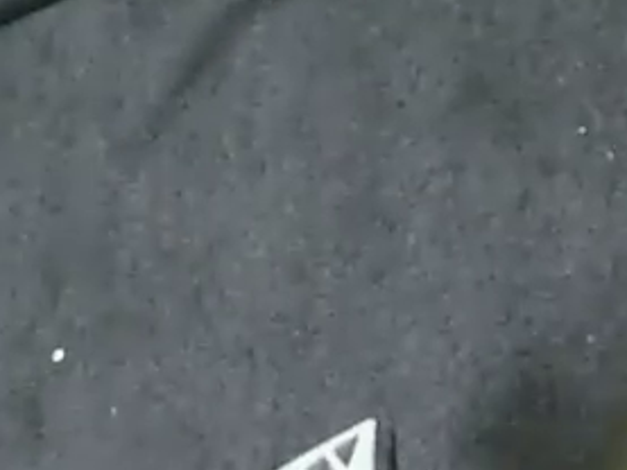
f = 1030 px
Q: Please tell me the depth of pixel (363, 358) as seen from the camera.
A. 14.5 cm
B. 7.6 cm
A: A.
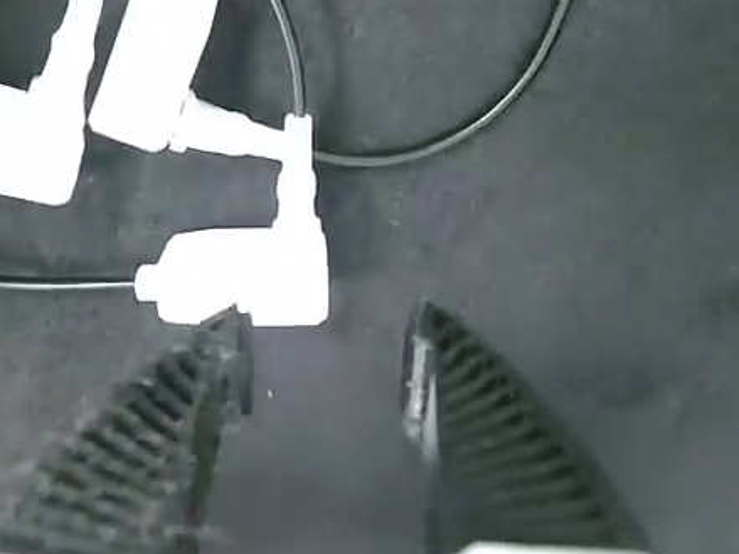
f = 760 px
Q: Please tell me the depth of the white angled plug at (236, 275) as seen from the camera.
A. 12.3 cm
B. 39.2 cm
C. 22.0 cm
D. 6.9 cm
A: C.
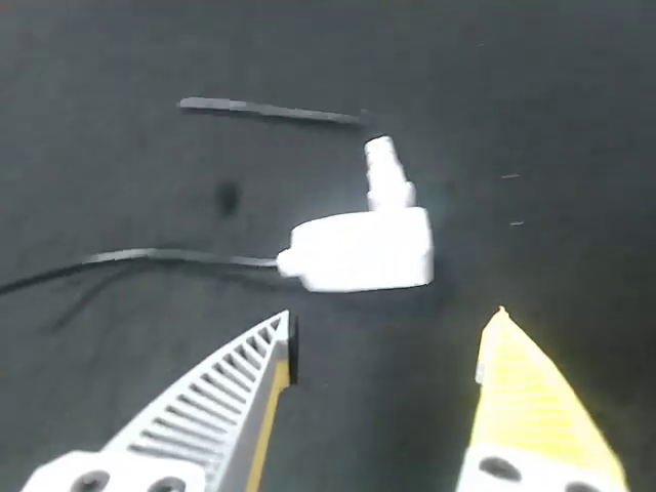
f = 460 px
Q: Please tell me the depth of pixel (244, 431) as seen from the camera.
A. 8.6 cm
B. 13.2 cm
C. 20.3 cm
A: A.
